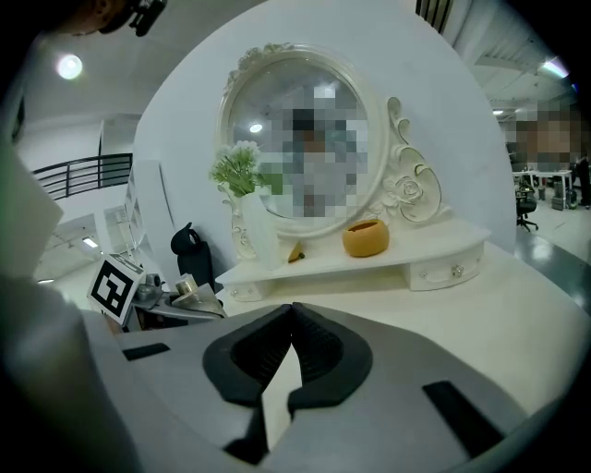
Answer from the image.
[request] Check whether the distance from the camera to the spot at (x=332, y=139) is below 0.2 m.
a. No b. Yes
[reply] a.
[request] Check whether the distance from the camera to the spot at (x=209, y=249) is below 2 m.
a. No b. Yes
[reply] b.
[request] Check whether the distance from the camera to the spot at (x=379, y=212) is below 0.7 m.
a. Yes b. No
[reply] a.
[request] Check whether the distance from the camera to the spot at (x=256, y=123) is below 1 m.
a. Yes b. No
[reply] a.
